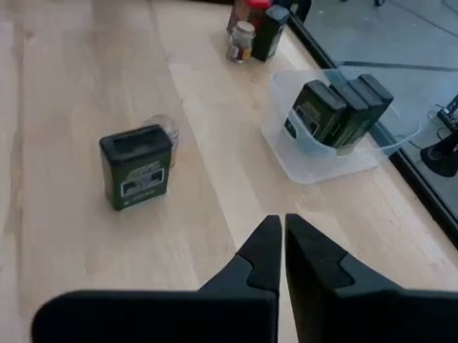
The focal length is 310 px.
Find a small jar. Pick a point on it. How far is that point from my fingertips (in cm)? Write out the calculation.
Where the fingertips would meet: pixel (282, 225), depth ≈ 10.9 cm
Small jar: pixel (242, 33), depth ≈ 50.8 cm
Forward = object depth - fingertip depth = 50.8 - 10.9 = 39.9 cm
Right of the fingertips ≈ -2.6 cm
Down from the fingertips ≈ -24.8 cm
Total distance = sqrt(forward^2 + right^2 + down^2) = sqrt(39.9^2 + (-2.6)^2 + (-24.8)^2) = 47.1 cm
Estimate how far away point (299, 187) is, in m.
0.406
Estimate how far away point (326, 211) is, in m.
0.395
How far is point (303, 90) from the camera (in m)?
0.413
